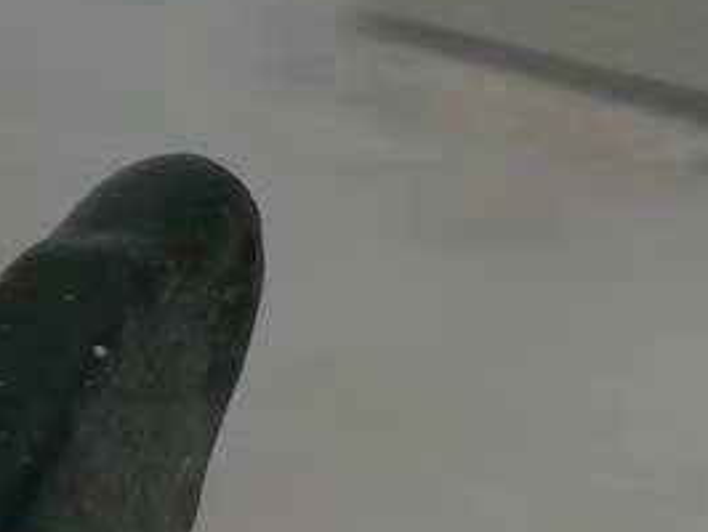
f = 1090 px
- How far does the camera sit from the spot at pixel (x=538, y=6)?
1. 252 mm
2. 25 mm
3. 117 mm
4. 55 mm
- 1. 252 mm
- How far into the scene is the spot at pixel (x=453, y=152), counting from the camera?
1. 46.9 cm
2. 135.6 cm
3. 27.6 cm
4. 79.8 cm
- 3. 27.6 cm
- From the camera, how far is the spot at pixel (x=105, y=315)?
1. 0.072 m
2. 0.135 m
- 1. 0.072 m
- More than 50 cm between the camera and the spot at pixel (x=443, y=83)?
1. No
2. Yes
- 1. No
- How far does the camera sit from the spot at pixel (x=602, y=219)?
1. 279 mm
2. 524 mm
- 1. 279 mm
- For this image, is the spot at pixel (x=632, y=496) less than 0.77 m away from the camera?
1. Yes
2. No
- 1. Yes
